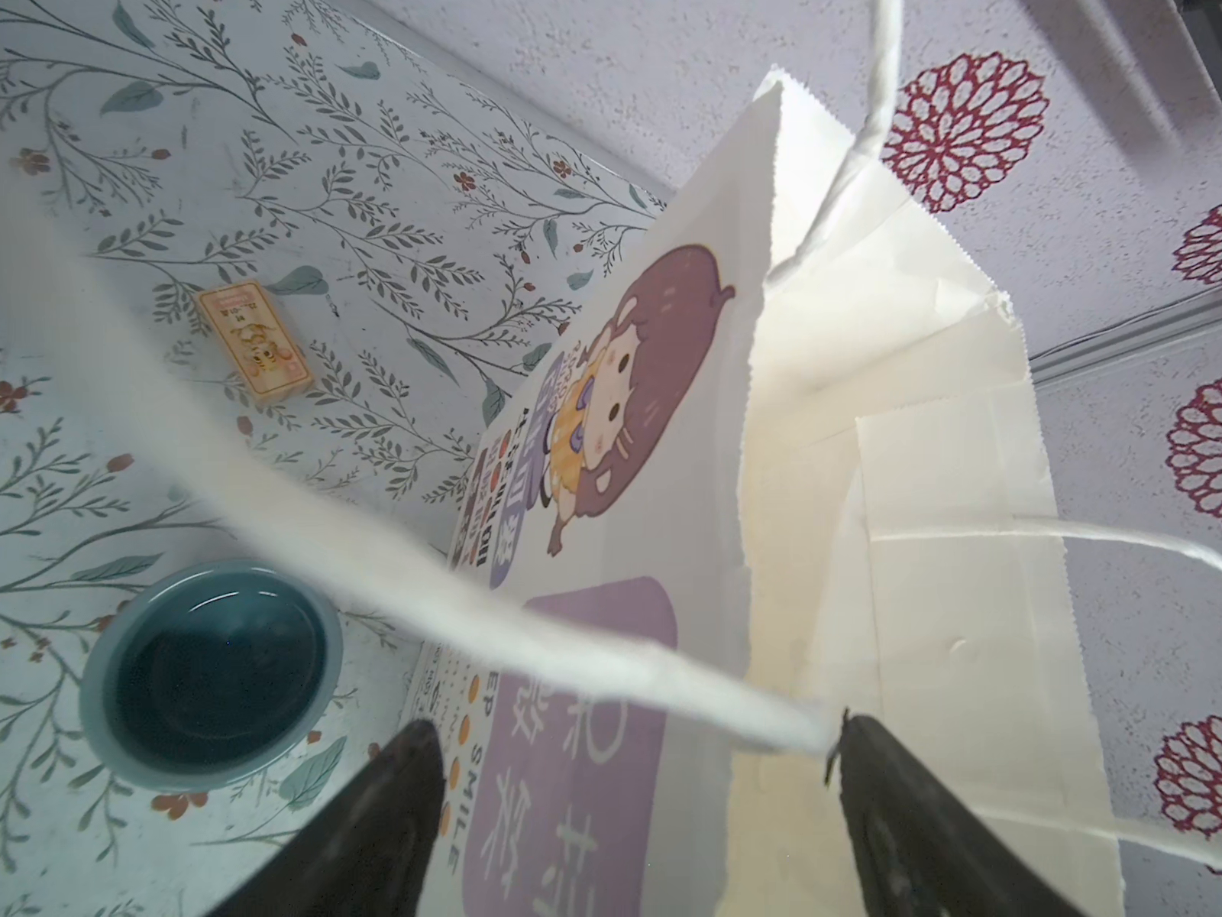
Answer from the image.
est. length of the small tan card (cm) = 6.3
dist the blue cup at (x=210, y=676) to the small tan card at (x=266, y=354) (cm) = 15.0
